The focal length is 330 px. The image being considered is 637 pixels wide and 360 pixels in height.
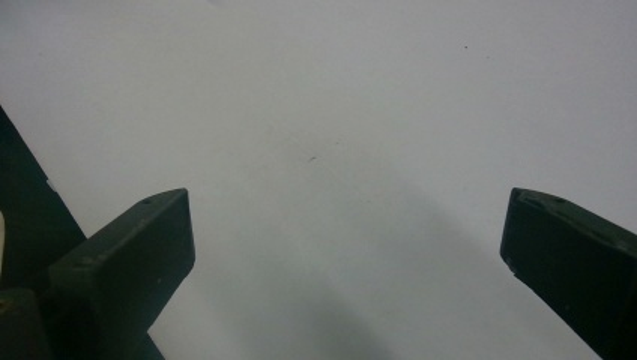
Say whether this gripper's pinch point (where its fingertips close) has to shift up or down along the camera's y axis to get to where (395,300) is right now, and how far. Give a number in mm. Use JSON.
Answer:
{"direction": "down", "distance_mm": 50}

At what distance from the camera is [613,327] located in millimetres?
64

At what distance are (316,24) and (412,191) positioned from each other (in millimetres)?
161

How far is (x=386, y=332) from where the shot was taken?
0.151 meters

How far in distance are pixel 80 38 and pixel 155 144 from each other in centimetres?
13.3

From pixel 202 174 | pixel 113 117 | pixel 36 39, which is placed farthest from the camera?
pixel 36 39

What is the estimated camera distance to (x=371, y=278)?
0.535ft

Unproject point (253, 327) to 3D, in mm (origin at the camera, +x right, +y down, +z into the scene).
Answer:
(-30, 69, 152)

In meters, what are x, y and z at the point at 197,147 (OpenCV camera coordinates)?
(-0.074, -0.021, 0.201)

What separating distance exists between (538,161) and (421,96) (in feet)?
0.271

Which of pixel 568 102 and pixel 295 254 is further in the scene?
pixel 568 102

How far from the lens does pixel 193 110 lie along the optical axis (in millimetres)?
217

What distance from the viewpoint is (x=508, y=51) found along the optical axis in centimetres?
24.7

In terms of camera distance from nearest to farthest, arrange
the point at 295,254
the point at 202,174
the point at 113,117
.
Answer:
the point at 295,254, the point at 202,174, the point at 113,117

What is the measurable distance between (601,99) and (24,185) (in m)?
0.373

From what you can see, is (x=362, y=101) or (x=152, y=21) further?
(x=152, y=21)

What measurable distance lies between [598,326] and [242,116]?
19.6 centimetres

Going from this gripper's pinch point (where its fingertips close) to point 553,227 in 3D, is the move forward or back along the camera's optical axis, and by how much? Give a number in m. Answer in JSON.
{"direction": "back", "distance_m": 0.036}

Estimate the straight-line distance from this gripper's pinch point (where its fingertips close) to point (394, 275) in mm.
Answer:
72

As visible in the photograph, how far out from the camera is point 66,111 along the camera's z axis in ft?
0.707

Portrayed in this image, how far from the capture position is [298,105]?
0.218m

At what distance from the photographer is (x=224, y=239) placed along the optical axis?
172 millimetres

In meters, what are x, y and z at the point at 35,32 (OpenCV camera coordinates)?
(-0.223, -0.118, 0.256)

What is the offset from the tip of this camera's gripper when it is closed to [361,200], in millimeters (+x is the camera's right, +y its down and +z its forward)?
(16, 3, 72)

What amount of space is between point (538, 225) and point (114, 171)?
20.9 centimetres

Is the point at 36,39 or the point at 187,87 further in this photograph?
the point at 36,39

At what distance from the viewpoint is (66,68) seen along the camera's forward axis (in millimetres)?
237
